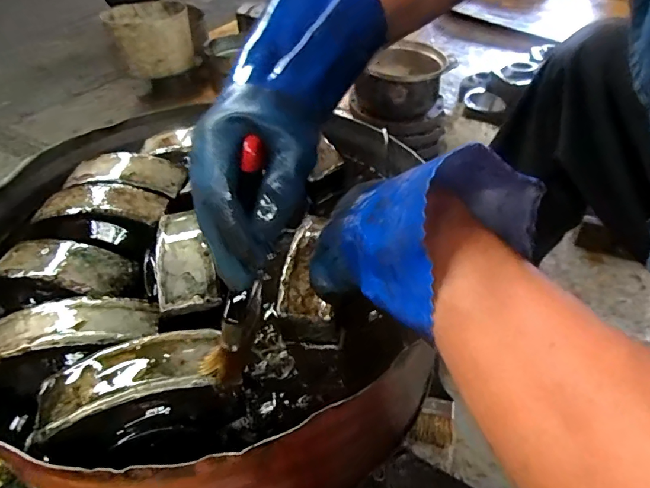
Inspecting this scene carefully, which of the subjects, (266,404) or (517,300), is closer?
(517,300)

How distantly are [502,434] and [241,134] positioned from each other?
0.717 feet

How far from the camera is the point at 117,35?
58.01 inches

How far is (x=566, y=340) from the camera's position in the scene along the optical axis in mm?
166

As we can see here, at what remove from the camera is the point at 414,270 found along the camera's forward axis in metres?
0.216

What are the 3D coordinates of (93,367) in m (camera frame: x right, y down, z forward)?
(-0.191, 0.102, 0.365)

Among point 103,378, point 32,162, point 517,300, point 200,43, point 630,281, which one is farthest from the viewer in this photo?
point 200,43

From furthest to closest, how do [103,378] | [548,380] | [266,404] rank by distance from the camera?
1. [266,404]
2. [103,378]
3. [548,380]

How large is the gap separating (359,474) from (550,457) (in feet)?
1.210

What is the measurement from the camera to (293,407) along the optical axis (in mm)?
414

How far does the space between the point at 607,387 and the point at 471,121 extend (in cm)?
135.7

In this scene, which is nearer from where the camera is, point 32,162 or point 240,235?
point 240,235

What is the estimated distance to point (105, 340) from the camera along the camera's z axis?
15.71 inches

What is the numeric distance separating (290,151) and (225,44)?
168.0 centimetres

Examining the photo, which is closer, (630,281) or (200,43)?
(630,281)

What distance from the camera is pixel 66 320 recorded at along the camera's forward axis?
0.409 m

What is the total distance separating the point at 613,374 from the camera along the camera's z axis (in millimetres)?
150

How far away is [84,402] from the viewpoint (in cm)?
34.4

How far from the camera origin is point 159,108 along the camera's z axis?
5.542ft

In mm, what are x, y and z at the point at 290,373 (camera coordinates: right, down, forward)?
(-34, 129, 438)

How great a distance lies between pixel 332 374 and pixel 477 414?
27.2cm

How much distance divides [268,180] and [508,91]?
146.0cm

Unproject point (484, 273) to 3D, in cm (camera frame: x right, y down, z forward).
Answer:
(7.2, 1.3, 19.9)
